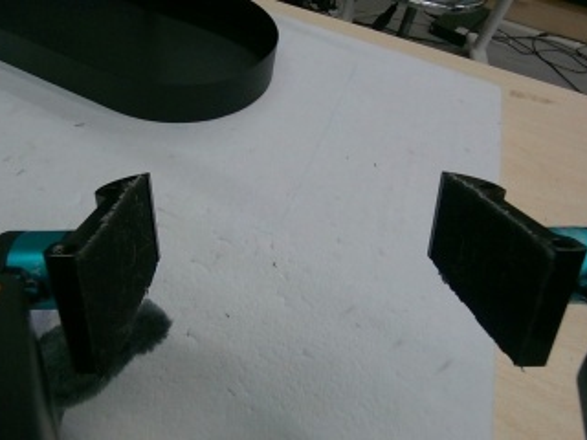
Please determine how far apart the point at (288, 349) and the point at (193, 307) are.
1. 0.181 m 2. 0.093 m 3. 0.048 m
3. 0.048 m
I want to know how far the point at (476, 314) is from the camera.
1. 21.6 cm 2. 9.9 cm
2. 9.9 cm
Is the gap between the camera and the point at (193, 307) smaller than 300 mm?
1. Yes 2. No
1. Yes
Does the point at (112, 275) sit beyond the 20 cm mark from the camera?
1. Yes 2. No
2. No
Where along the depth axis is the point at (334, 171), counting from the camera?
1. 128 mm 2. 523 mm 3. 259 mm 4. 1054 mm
3. 259 mm
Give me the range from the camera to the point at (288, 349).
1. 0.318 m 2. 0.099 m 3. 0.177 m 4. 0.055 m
3. 0.177 m
